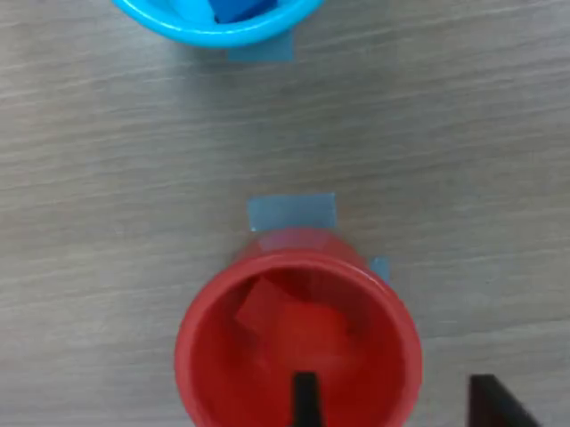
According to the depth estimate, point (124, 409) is 301 mm from the camera.
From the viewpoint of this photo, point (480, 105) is 258 mm away.
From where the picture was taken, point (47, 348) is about 295 mm away.
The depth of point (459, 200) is 268 mm.
